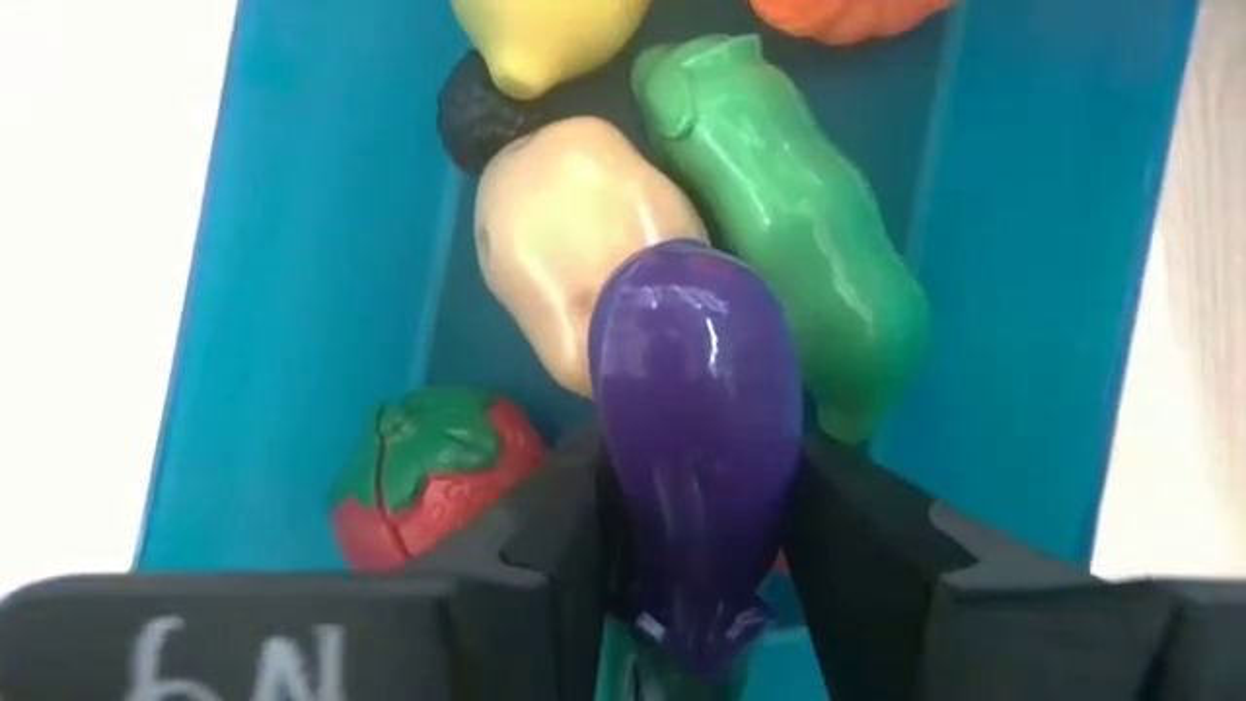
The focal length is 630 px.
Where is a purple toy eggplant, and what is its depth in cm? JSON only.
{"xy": [694, 368], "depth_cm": 7.8}
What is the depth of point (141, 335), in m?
0.167
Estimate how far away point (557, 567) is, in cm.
6.0
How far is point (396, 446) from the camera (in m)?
0.116
